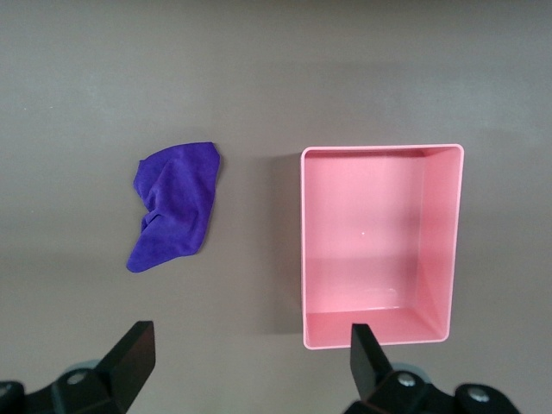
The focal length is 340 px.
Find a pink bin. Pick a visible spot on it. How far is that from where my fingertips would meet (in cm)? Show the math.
Where the fingertips would meet: pixel (256, 329), depth ~ 16.4 cm
Pink bin: pixel (380, 206), depth ~ 59.3 cm
Forward = object depth - fingertip depth = 59.3 - 16.4 = 42.9 cm
Right of the fingertips ~ 19.3 cm
Down from the fingertips ~ -6.3 cm
Total distance = sqrt(forward**2 + right**2 + down**2) = sqrt(42.9**2 + 19.3**2 + (-6.3)**2) = 47.5 cm
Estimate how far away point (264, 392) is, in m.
0.66
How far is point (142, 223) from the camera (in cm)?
58.0
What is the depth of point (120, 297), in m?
0.61
